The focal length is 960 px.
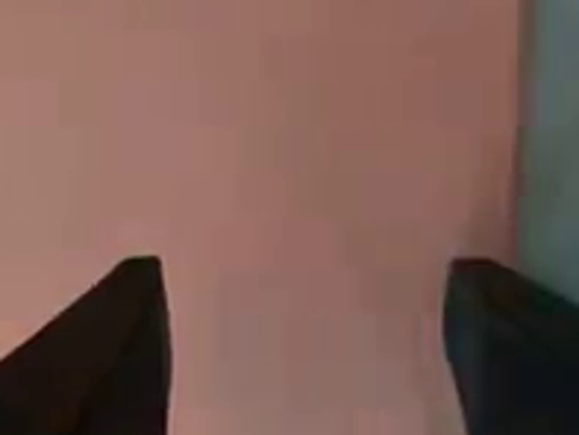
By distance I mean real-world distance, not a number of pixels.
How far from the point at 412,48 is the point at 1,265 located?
0.070m

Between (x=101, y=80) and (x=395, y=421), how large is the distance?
59mm

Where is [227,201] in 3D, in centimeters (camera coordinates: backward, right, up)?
(-12.6, -0.8, 0.2)

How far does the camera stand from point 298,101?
119 mm

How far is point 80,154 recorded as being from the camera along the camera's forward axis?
0.132 meters

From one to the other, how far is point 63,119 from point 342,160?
0.041 m

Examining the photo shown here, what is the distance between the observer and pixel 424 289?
0.119 metres

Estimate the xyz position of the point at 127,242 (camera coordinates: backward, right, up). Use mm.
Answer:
(-133, -23, -3)

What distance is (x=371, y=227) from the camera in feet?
0.391

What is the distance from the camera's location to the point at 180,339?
0.133m

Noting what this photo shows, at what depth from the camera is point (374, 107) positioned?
0.116 meters

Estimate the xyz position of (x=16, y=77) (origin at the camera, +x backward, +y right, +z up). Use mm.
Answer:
(-134, -39, 20)

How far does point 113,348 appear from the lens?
7.9 centimetres

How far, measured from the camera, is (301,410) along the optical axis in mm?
128

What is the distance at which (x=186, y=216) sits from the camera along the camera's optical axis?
5.05 inches

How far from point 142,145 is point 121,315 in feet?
0.153
